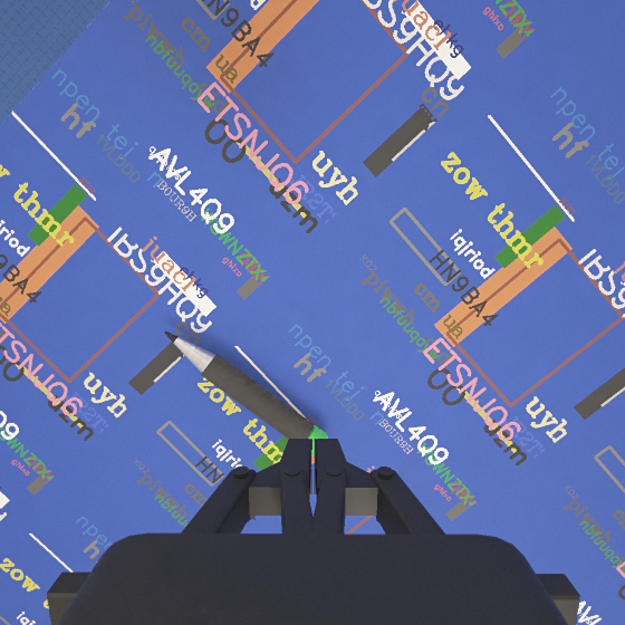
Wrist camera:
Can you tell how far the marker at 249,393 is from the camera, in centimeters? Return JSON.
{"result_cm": 24.7}
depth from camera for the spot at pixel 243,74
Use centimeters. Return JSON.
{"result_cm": 23.2}
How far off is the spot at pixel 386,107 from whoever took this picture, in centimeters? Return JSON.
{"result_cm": 23.3}
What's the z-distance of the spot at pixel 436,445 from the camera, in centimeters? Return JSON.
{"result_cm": 26.5}
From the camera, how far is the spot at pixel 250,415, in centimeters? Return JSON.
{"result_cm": 26.6}
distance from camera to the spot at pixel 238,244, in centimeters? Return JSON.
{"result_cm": 24.8}
